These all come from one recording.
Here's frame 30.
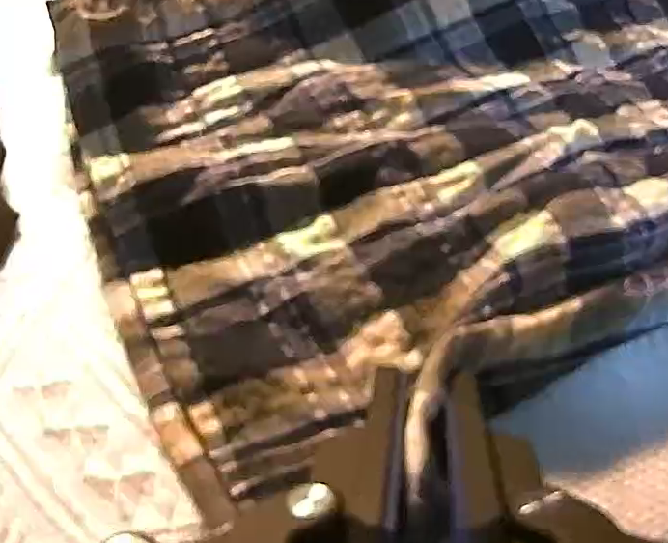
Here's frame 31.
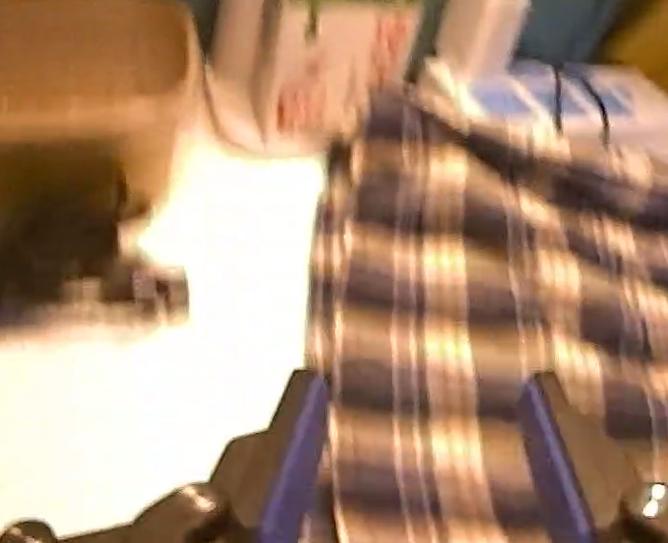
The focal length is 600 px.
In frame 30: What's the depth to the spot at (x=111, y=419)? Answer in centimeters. ~13.4 centimetres.
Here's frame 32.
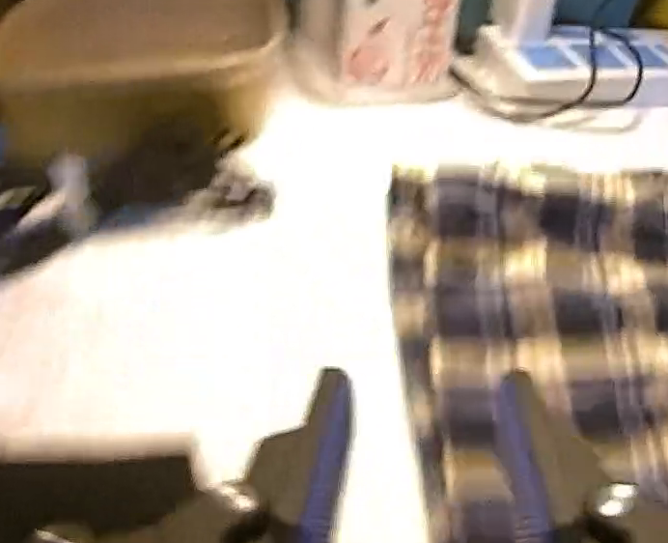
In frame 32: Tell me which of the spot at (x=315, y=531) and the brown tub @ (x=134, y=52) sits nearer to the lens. The spot at (x=315, y=531).
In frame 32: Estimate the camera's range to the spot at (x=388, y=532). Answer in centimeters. ~18.2 centimetres.
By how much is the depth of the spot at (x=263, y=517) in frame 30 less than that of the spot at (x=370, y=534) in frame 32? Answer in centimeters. 10.5 centimetres.
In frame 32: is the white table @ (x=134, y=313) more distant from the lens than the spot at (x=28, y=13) No.
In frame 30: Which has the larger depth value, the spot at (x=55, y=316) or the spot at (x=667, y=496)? The spot at (x=55, y=316).
